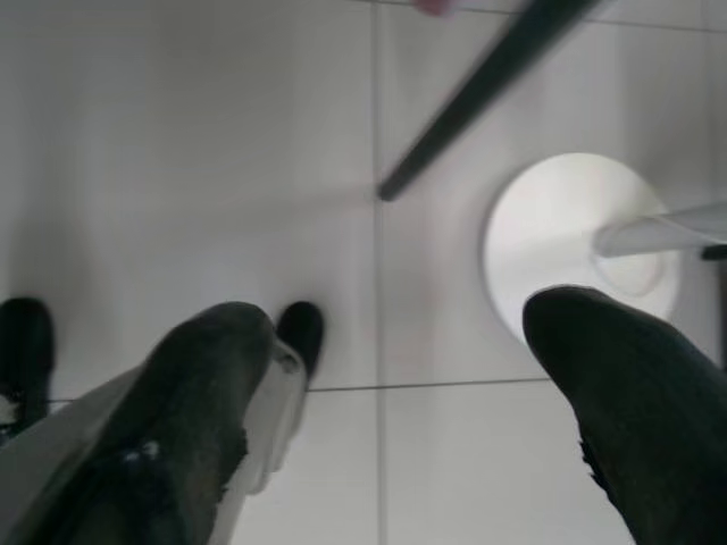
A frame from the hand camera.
<question>The spot at (389,60) is how far from the camera?
A: 5968 mm
B: 2874 mm
C: 1384 mm
D: 666 mm</question>
<answer>D: 666 mm</answer>
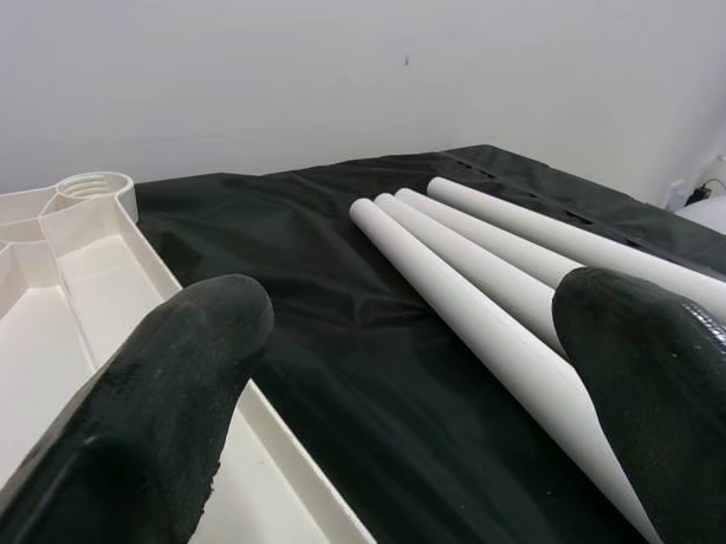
<question>The spot at (384,448) is how far from the camera?
A: 1099 mm
B: 2392 mm
C: 232 mm
D: 505 mm</question>
<answer>C: 232 mm</answer>
